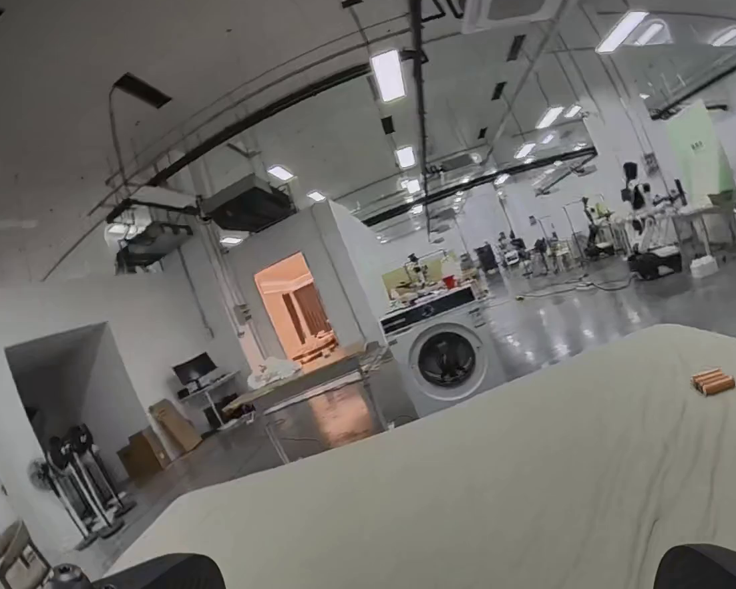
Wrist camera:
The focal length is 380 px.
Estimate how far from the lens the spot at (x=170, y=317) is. 6.47 m.
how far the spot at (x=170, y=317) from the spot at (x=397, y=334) 5.68 m.
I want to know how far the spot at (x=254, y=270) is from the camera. 7.64 m.
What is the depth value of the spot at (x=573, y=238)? 7.62 m.
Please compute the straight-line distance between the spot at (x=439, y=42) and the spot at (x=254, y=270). 5.85 m.
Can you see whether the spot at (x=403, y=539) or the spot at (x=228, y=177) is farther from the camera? The spot at (x=228, y=177).
